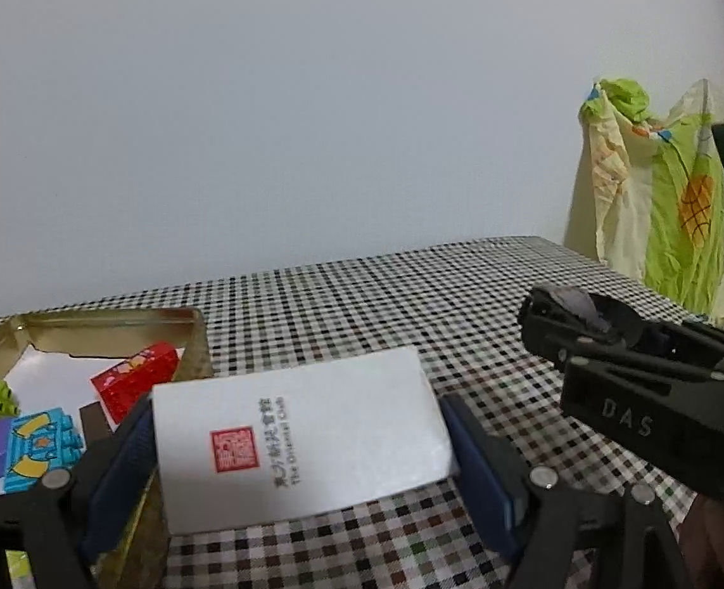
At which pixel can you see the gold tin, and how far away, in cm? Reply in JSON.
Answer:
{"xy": [108, 322], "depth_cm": 26.0}

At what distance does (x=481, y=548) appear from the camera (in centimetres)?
14.6

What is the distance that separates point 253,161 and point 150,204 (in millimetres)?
121

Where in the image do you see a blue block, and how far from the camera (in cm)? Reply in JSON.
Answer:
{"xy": [42, 449], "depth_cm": 13.7}

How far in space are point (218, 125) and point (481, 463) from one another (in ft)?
1.28

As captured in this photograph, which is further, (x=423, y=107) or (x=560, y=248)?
(x=560, y=248)

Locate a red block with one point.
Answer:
(137, 385)

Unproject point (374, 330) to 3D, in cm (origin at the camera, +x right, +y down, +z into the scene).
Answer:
(1.1, 3.0, 33.2)

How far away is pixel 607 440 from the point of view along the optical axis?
0.20 metres

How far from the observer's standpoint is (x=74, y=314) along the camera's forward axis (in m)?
0.26

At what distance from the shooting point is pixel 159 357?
0.22 meters

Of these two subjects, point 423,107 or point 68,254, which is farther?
point 423,107

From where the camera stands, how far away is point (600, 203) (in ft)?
1.81

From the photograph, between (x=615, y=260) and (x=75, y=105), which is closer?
(x=75, y=105)

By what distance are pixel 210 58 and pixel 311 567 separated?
42.3 cm

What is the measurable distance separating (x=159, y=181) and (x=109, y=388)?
251 millimetres

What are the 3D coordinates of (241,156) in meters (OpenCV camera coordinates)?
(-0.125, -0.147, 0.380)

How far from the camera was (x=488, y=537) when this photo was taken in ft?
0.24

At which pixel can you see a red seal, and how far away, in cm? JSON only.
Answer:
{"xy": [234, 449], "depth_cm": 8.3}

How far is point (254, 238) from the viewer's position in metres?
0.43

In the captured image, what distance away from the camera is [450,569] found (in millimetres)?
137
